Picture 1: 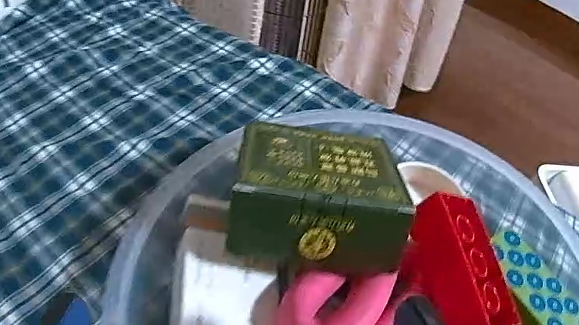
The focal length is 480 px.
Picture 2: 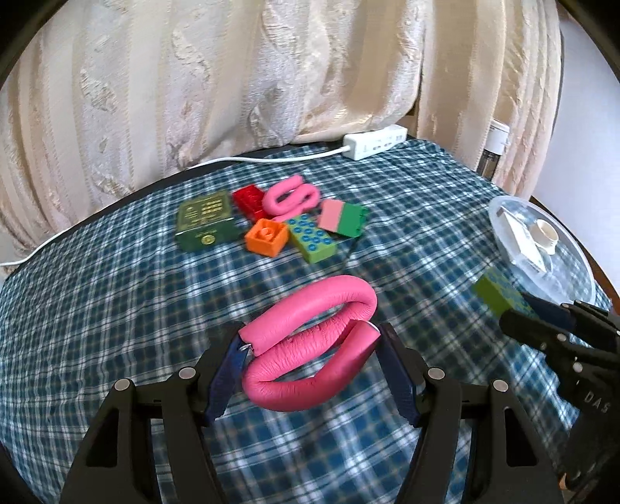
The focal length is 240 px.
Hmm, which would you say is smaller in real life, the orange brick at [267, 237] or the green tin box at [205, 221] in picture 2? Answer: orange brick
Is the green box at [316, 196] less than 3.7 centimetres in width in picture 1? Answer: no
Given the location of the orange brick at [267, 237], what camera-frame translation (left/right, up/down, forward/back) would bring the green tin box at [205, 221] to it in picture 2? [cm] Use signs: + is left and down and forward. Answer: -7, 2, 0
